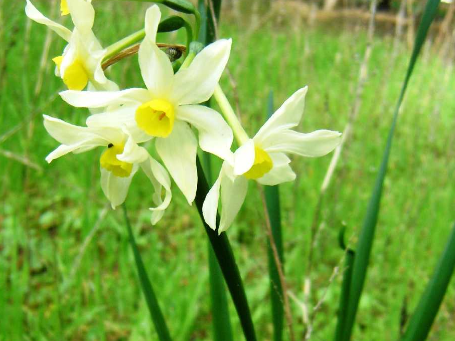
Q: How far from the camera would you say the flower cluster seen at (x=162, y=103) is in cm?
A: It's 17.2 centimeters away.
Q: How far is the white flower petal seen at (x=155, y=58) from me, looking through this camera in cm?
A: It's roughly 16.8 centimeters from the lens.
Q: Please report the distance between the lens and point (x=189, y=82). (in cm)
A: 17.1 centimeters, roughly.
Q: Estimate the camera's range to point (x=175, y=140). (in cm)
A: About 17.4 centimeters from the camera.
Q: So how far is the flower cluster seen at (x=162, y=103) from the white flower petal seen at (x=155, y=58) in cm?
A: ~0.8 centimeters
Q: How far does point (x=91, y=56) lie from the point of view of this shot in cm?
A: Roughly 17.1 centimeters from the viewpoint.
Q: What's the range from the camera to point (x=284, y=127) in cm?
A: The depth is 17.7 centimeters.
